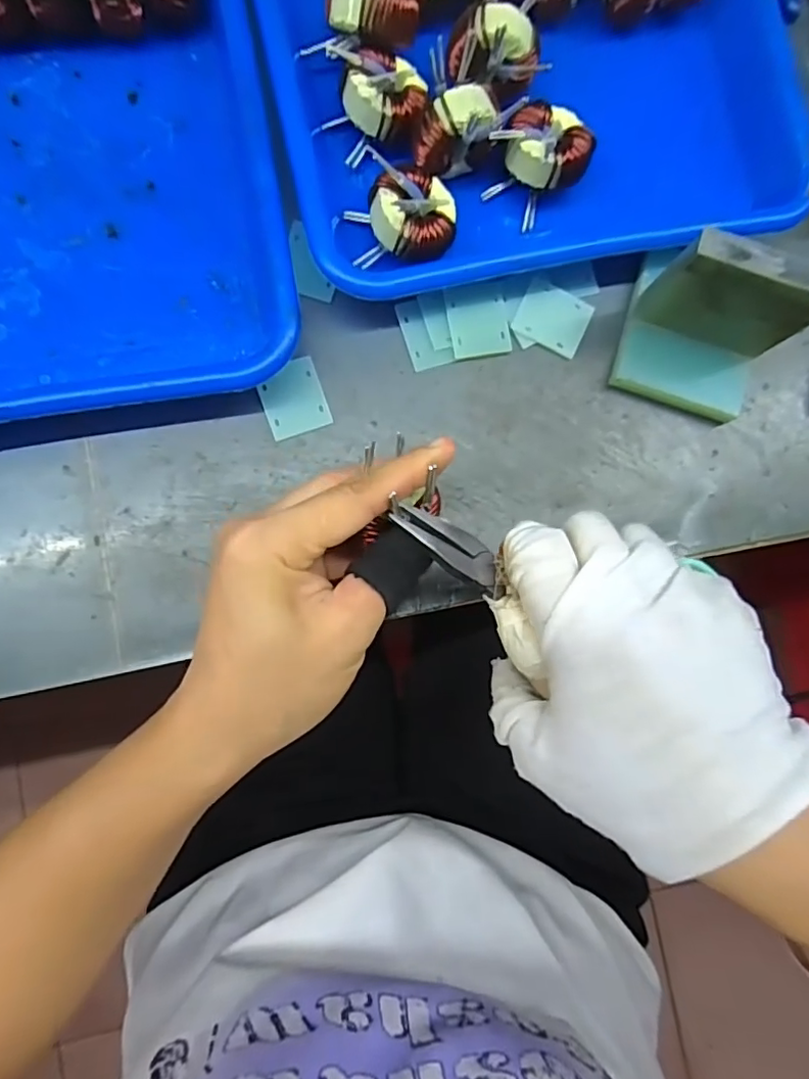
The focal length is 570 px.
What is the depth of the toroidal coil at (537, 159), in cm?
27.6
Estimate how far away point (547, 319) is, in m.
0.283
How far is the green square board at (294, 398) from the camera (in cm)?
27.4
